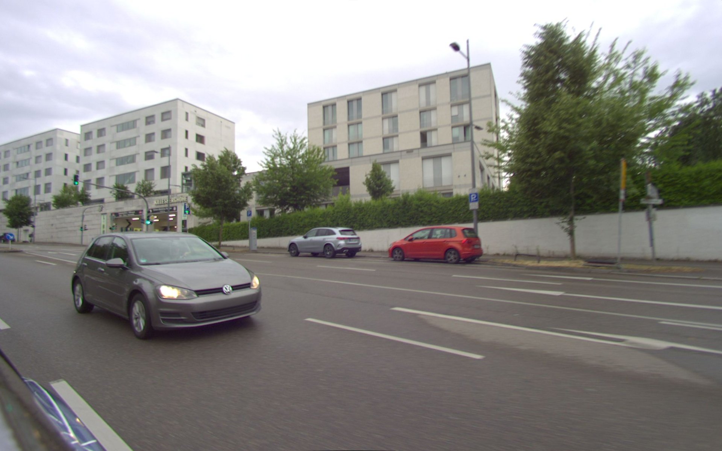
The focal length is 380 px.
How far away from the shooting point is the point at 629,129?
1245 centimetres

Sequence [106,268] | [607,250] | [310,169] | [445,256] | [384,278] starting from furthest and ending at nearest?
1. [310,169]
2. [607,250]
3. [445,256]
4. [384,278]
5. [106,268]

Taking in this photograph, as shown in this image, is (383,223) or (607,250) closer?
(607,250)

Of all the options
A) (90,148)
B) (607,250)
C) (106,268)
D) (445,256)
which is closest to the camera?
(106,268)

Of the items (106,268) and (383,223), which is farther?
(383,223)

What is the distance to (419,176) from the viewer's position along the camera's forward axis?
3685cm

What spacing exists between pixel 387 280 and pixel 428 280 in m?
1.13

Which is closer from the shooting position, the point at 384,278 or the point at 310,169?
the point at 384,278

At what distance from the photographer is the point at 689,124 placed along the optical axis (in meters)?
19.1

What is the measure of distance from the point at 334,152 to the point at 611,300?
64.2 m

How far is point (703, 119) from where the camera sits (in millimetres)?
19181

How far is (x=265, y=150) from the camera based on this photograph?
33.6 m

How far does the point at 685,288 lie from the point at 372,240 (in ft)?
61.5

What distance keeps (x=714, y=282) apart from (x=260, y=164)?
30699 mm

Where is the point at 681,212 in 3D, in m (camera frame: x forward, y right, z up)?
(15.89, 13.81, 0.50)

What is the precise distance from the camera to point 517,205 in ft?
66.6

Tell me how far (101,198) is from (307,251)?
62.6 m

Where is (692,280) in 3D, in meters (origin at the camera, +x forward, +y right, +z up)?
(9.96, 8.96, -1.45)

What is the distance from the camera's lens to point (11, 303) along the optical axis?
7.64m

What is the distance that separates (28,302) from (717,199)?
23118 millimetres

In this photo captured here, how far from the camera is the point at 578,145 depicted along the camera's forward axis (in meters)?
12.6

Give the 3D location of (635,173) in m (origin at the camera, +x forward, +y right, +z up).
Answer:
(16.99, 12.67, 2.25)

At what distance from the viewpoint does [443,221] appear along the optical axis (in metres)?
23.2
